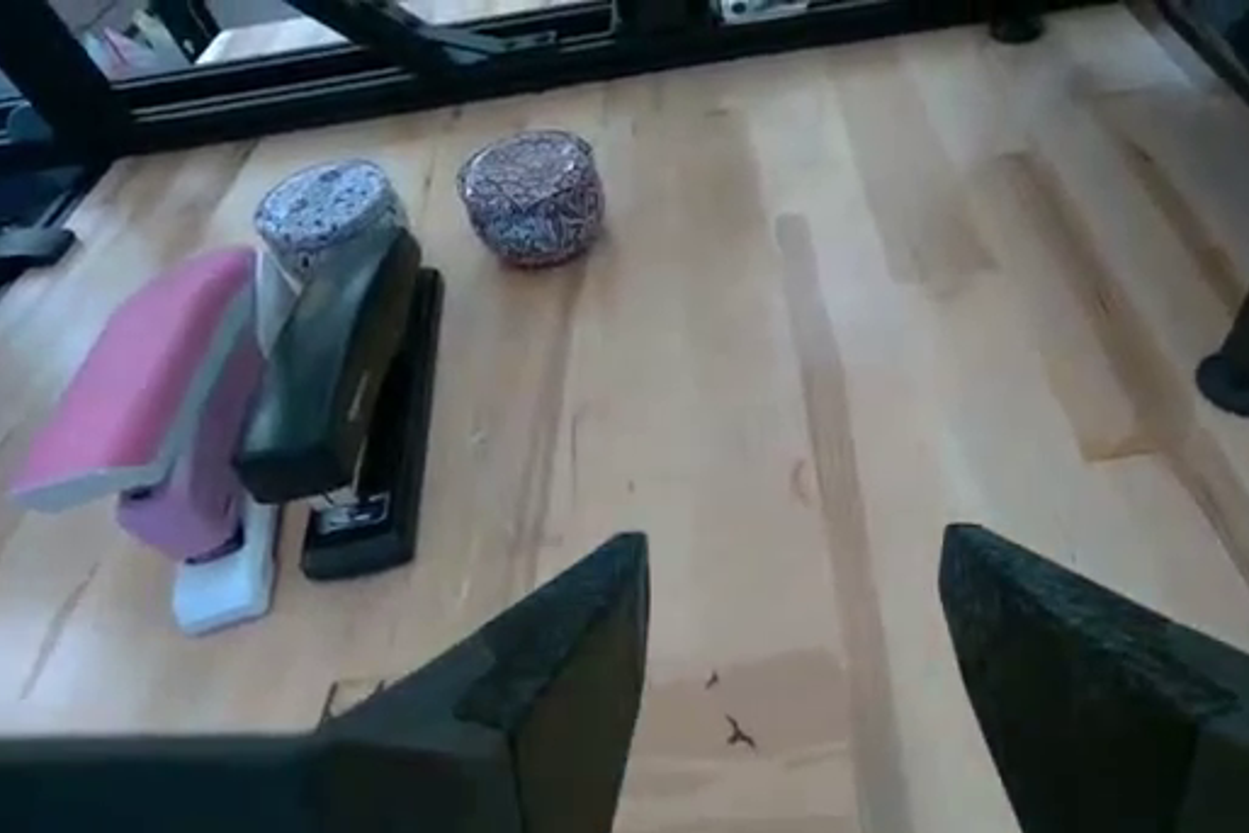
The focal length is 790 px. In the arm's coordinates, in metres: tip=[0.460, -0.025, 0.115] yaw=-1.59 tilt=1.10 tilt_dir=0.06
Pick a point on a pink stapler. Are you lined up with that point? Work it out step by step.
Pink stapler: at (137, 438)
Spot straight below the gripper: (839, 830)
Offset right in the image ~ -0.188 m
Offset up in the image ~ 0.088 m
Image right, in the arm's axes = (cos(yaw), sin(yaw)) = (cos(-1.59), sin(-1.59)) = (-0.019, -1.000)
Image up, in the arm's axes = (-sin(yaw), cos(yaw)) = (1.000, -0.019)
Move = offset right * image right + offset up * image up = -0.188 * (-0.019, -1.000) + 0.088 * (1.000, -0.019) = (0.092, 0.186) m
Goal = tip + move = (0.460, -0.025) + (0.092, 0.186) = (0.552, 0.161) m
Distance to move = sqrt(0.092**2 + 0.186**2) = 0.208 m
Lined up (within 0.02 m)? 0.208 >= 0.02, so no
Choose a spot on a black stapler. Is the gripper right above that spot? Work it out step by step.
Black stapler: at (331, 452)
Spot straight below the gripper: (839, 830)
Offset right in the image ~ -0.140 m
Offset up in the image ~ 0.094 m
Image right, in the arm's axes = (cos(yaw), sin(yaw)) = (cos(-1.59), sin(-1.59)) = (-0.019, -1.000)
Image up, in the arm's axes = (-sin(yaw), cos(yaw)) = (1.000, -0.019)
Move = offset right * image right + offset up * image up = -0.140 * (-0.019, -1.000) + 0.094 * (1.000, -0.019) = (0.097, 0.138) m
Goal = tip + move = (0.460, -0.025) + (0.097, 0.138) = (0.557, 0.113) m
Distance to move = sqrt(0.097**2 + 0.138**2) = 0.169 m
Lined up (within 0.02 m)? 0.169 >= 0.02, so no
